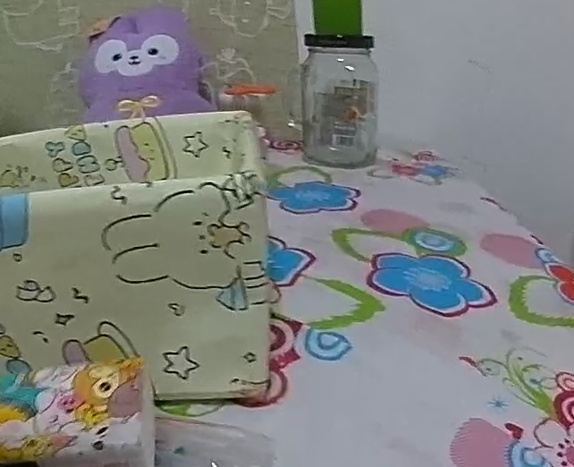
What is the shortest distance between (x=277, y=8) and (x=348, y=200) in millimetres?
311

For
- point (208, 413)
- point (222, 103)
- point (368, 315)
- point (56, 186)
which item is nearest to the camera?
point (208, 413)

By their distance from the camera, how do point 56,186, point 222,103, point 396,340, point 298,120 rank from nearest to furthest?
point 396,340, point 56,186, point 222,103, point 298,120

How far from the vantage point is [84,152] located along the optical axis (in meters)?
0.32

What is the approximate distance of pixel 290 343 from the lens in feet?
0.88

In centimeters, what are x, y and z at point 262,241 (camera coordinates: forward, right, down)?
(19.7, -0.9, 0.3)

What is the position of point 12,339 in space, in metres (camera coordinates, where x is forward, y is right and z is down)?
(0.198, -0.109, 0.039)

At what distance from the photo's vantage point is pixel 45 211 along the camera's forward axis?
181 mm

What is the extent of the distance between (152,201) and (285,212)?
26.3 centimetres

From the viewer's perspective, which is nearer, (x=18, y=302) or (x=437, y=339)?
(x=18, y=302)

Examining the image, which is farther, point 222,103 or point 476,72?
point 476,72

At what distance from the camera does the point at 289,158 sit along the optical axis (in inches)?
23.94

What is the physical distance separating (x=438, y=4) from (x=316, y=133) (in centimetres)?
27.5

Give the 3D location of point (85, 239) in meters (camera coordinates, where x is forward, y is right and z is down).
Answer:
(0.186, -0.070, 0.000)

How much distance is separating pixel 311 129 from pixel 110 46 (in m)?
0.24

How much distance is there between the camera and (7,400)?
0.477 feet

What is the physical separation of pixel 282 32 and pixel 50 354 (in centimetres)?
55.5

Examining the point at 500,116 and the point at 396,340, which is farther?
the point at 500,116

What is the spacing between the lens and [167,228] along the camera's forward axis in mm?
188

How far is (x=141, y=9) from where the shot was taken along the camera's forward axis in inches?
24.78

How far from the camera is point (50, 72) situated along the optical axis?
2.108 ft

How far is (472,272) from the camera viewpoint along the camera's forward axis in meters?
0.35

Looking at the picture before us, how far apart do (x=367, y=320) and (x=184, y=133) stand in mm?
150
